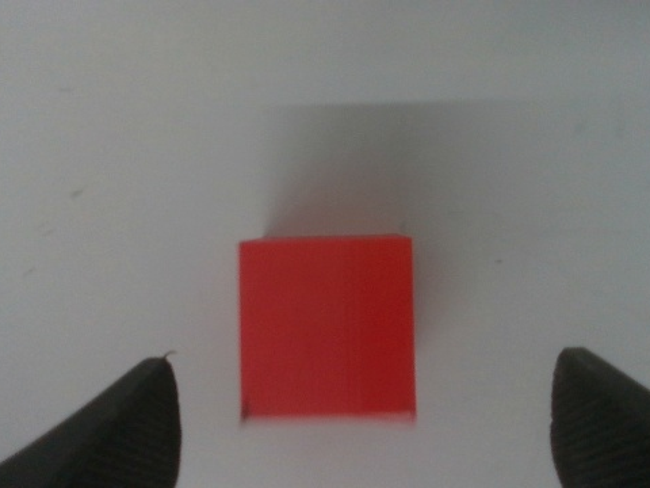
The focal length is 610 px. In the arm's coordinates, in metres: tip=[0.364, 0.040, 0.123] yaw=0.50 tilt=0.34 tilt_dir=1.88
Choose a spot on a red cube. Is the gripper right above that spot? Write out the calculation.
Red cube: at (328, 326)
Spot straight below the gripper: (344, 344)
Offset right in the picture ≈ -0.004 m
Offset up in the picture ≈ 0.006 m
Picture right, in the arm's axes = (cos(yaw), sin(yaw)) = (cos(0.50), sin(0.50)) = (0.878, 0.479)
Picture up, in the arm's axes = (-sin(yaw), cos(yaw)) = (-0.479, 0.878)
Move = offset right * picture right + offset up * picture up = -0.004 * (0.878, 0.479) + 0.006 * (-0.479, 0.878) = (-0.006, 0.003) m
New position = tip + move = (0.364, 0.040) + (-0.006, 0.003) = (0.358, 0.043) m
Distance to move = sqrt((-0.006)^2 + 0.003^2) = 0.007 m
Lined up (within 0.02 m)? 0.007 < 0.02, so yes
